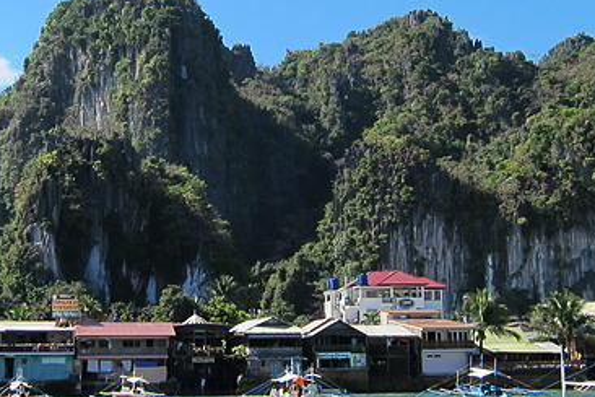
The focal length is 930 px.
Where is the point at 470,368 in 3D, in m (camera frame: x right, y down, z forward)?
(12.55, 12.37, 69.07)

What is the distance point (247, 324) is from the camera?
233 ft

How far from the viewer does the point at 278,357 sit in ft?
220

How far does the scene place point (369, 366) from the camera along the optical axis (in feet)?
224

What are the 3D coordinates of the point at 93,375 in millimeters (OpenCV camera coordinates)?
(-14409, 12441, 65274)

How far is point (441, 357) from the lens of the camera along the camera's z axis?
71019 millimetres

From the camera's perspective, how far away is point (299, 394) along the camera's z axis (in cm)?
5551

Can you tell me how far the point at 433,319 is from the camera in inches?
3150

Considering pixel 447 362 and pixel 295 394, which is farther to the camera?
pixel 447 362

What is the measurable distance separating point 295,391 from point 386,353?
46.3 ft

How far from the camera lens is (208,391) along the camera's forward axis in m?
67.2

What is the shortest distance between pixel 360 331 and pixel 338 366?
322 cm

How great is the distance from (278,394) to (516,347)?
83.5ft

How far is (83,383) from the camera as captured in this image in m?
64.5

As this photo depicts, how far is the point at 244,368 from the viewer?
67.8 m

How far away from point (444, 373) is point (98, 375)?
83.8 ft

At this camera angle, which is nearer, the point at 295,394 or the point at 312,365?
the point at 295,394

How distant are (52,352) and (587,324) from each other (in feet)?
143

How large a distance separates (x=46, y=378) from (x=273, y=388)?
16042 millimetres

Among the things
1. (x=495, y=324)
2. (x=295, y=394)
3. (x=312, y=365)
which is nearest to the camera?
(x=295, y=394)

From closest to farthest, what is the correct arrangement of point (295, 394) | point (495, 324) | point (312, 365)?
point (295, 394)
point (312, 365)
point (495, 324)

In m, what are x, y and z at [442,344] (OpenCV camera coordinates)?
(11.02, 11.08, 72.00)

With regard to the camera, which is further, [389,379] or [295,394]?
[389,379]
